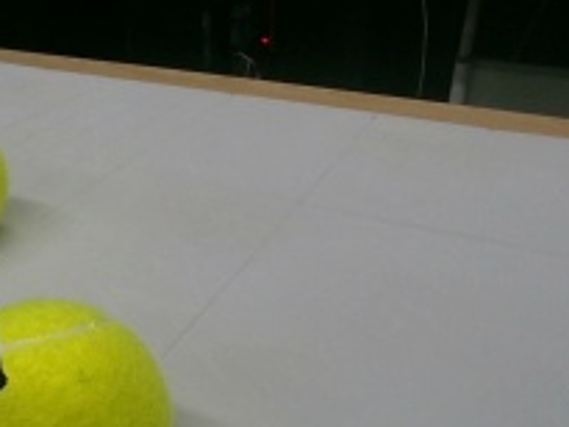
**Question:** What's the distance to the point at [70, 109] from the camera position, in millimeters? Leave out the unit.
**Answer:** 460

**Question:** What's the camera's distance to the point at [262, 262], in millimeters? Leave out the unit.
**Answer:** 281

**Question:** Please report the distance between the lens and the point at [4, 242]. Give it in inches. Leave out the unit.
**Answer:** 11.5

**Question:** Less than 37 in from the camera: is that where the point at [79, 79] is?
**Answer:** yes

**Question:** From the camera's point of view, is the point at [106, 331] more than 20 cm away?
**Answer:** no

